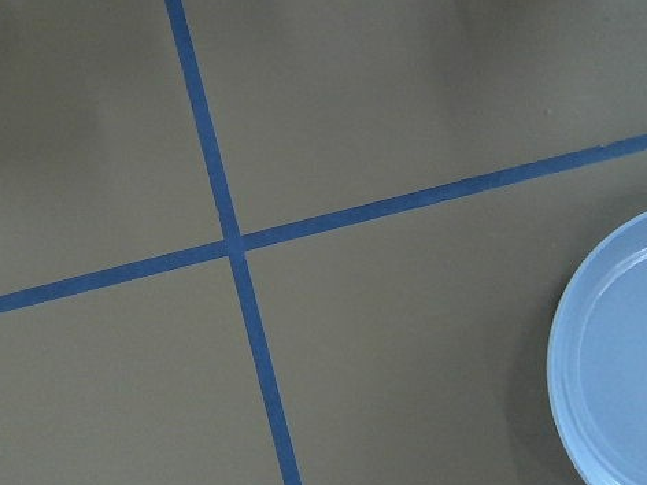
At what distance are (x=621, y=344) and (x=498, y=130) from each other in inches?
5.86

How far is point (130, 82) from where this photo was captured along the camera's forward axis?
0.380 metres

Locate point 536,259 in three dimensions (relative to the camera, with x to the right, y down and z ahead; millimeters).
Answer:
(129, 10, 392)

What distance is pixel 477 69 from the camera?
0.395m

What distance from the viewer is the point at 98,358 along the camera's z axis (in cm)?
37.0

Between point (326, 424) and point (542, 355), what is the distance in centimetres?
13.6

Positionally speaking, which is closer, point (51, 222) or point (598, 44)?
point (51, 222)

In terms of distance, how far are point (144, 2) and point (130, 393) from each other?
236mm

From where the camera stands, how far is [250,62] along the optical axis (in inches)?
15.20

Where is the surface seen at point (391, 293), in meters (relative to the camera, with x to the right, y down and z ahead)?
(0.041, 0.031, 0.384)

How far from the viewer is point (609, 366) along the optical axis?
1.279 feet

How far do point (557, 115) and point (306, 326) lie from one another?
200 millimetres

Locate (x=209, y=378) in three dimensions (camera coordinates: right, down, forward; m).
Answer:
(-0.068, 0.081, 0.374)

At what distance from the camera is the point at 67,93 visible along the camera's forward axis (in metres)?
0.378

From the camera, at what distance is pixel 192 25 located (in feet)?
1.263

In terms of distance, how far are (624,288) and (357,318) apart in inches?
6.40

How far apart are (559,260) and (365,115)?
0.147 m

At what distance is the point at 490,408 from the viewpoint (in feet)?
1.263

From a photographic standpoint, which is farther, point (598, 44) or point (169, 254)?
point (598, 44)

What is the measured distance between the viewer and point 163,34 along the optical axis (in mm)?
383
